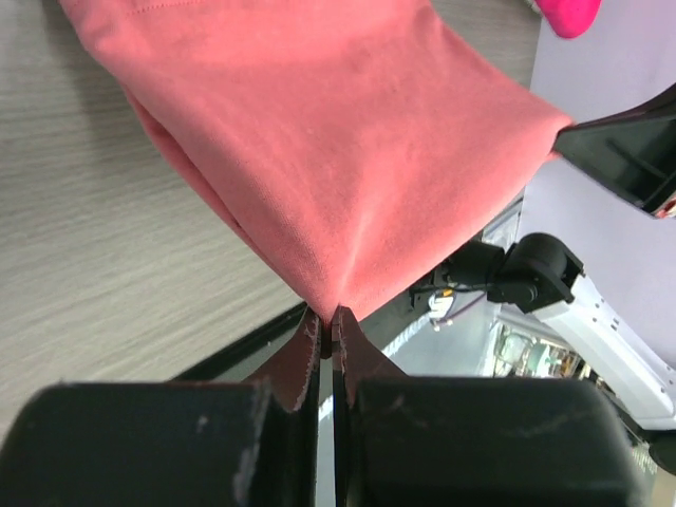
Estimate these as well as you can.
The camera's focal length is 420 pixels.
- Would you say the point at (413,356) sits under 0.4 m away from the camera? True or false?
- False.
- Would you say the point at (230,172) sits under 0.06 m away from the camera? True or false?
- False.
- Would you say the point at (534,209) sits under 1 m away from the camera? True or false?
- True.
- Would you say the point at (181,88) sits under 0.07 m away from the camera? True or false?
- False.
